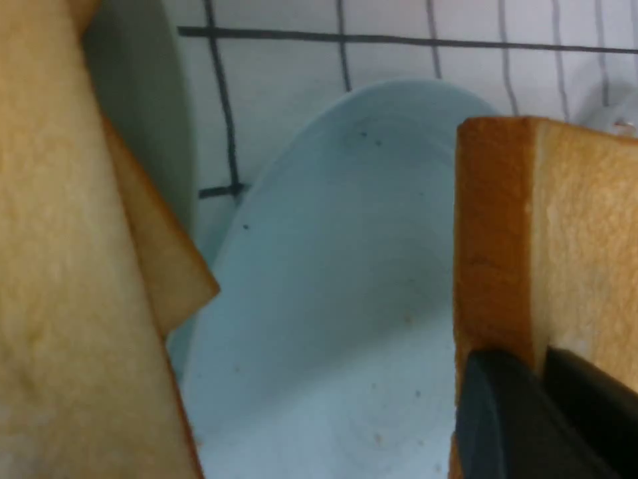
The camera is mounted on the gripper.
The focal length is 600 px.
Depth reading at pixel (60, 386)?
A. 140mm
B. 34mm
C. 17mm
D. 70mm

D.

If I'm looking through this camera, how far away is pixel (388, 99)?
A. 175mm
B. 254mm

A.

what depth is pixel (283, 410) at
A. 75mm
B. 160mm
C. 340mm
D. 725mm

B.

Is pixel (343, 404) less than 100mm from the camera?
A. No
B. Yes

A.

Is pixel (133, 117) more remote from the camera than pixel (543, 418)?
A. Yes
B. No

A.

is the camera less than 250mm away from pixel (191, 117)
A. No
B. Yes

B.

